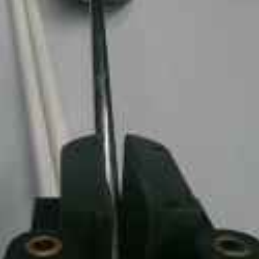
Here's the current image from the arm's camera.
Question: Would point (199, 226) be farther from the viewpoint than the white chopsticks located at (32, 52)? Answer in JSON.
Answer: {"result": false}

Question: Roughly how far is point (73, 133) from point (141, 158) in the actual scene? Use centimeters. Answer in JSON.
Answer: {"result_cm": 8.9}

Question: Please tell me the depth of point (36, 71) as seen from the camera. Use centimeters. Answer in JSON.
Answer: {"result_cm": 18.9}

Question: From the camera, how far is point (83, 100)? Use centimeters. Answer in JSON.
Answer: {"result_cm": 18.8}

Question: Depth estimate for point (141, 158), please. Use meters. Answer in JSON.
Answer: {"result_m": 0.093}

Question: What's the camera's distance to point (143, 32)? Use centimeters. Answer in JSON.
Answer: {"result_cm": 22.1}

